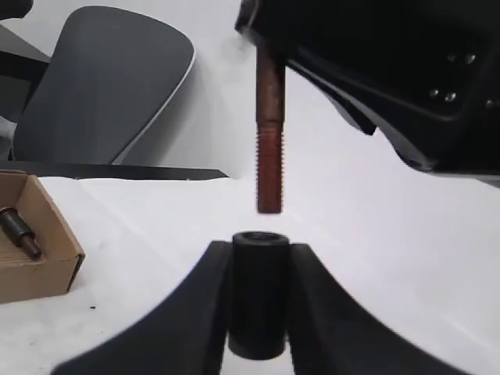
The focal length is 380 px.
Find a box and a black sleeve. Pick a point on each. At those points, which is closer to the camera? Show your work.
Box: at (42, 277), depth ~ 31.0 cm
Black sleeve: at (258, 297), depth ~ 10.6 cm
Depths: 10.6 < 31.0
Closer: black sleeve
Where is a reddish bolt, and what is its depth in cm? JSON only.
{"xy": [270, 148], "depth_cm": 11.8}
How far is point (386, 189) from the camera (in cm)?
68.8
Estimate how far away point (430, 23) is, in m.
0.11
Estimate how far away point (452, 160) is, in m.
0.12
